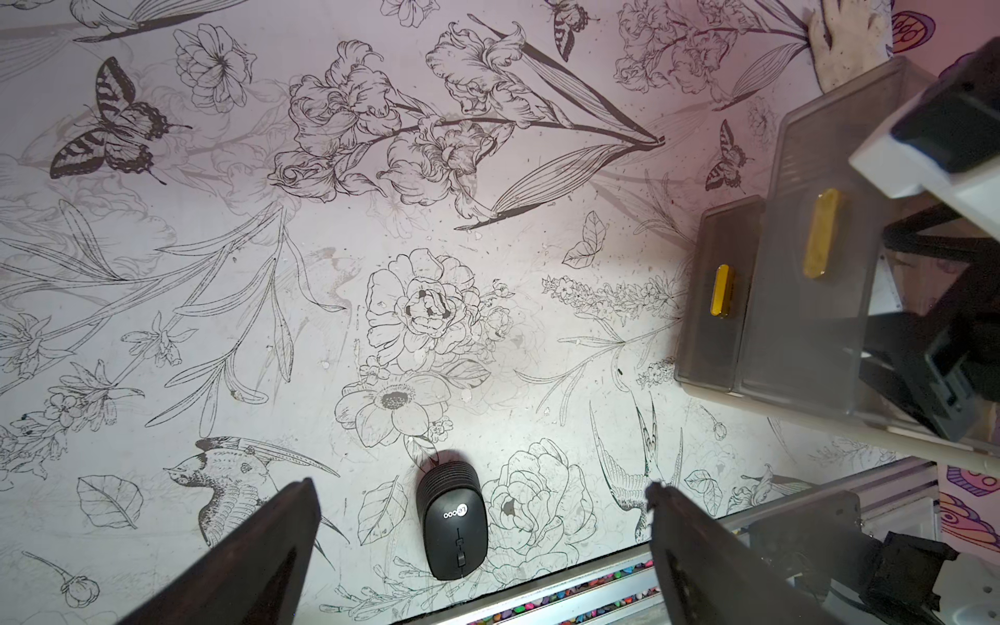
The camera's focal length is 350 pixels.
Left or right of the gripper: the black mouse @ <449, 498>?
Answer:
left
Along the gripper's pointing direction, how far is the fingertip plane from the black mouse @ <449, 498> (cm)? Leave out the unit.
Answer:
13.5
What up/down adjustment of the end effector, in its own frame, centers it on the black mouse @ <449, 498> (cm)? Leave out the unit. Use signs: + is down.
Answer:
18.2
